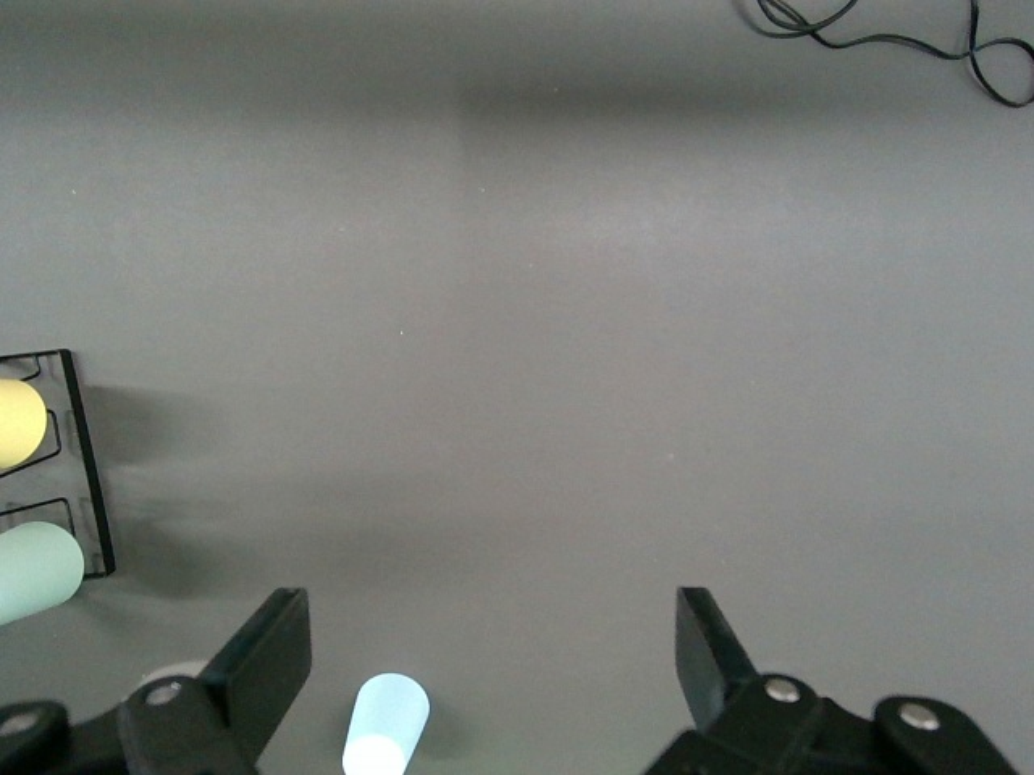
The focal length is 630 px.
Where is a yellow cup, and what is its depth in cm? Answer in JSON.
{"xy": [23, 410], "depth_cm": 51.7}
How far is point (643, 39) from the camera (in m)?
0.550
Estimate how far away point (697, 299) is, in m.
0.585
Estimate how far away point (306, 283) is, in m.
0.583
